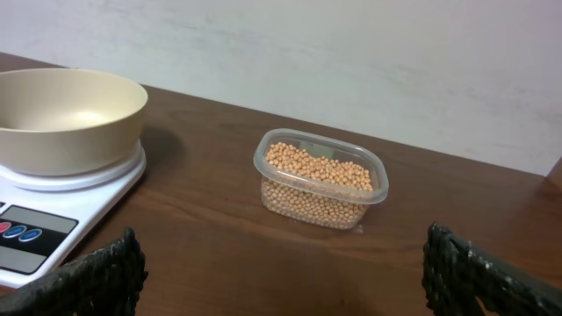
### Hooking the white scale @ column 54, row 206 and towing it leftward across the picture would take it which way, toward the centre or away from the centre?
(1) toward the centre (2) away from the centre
2

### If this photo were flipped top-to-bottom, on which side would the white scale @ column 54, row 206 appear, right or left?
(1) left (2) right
1

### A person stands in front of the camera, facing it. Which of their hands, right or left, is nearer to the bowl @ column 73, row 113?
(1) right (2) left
1

